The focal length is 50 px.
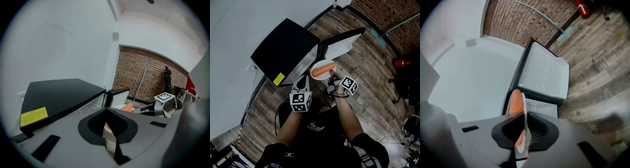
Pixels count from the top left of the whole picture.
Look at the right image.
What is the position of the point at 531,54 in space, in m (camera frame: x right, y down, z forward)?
(0.042, -0.185, 0.310)

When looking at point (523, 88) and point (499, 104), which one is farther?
point (499, 104)

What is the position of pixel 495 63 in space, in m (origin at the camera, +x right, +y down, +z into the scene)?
(-0.481, -0.328, 0.772)

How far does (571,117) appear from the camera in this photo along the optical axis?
29.2 cm

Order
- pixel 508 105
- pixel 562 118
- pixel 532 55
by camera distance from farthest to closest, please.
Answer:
pixel 562 118 > pixel 532 55 > pixel 508 105

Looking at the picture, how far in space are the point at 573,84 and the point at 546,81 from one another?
0.30m

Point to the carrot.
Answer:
[516, 101]

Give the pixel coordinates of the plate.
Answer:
(525, 142)

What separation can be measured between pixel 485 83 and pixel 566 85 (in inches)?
33.81

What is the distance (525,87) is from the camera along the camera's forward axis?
0.27 m

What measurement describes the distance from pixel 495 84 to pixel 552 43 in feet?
4.07

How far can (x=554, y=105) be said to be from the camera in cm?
42.5

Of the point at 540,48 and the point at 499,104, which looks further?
the point at 499,104

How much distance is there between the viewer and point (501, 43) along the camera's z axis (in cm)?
83.9

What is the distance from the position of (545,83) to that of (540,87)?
5.1 cm

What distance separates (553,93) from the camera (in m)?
0.34

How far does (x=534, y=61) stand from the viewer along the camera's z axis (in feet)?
1.02

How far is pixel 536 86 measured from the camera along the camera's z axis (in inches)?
11.66

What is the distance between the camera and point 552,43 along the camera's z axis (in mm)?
838
